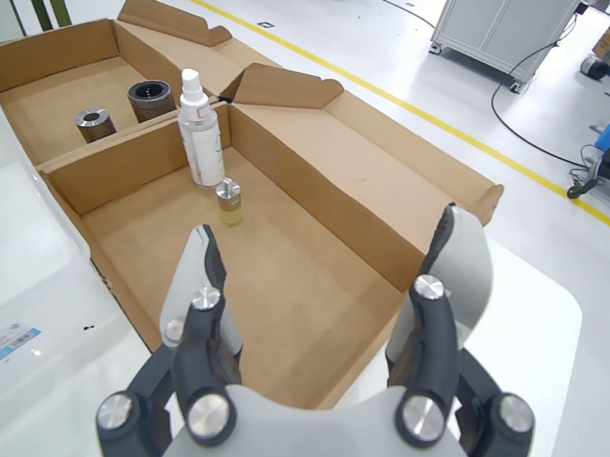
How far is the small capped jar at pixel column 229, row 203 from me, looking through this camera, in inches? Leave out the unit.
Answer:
12.2
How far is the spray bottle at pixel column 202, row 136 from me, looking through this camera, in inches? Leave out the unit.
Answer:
12.0
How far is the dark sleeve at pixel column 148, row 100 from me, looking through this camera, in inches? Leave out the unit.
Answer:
13.4
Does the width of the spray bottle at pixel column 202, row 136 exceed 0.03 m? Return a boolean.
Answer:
true
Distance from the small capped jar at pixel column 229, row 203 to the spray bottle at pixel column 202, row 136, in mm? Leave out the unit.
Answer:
76
